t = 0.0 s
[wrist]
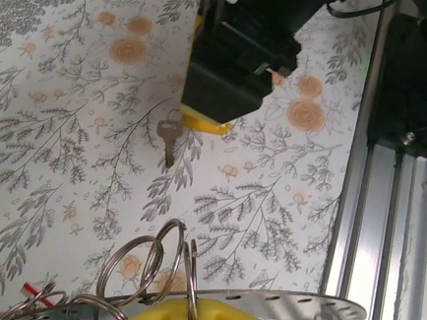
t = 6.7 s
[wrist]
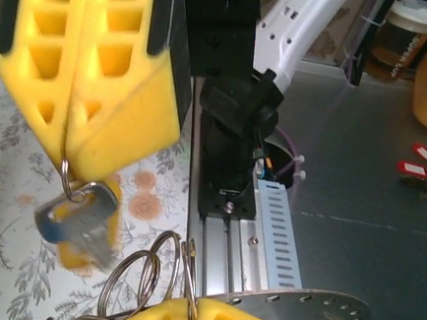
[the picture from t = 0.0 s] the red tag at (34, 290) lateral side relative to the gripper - left
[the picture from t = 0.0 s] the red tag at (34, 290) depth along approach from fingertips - 6 inches
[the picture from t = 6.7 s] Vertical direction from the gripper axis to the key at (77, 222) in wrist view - up
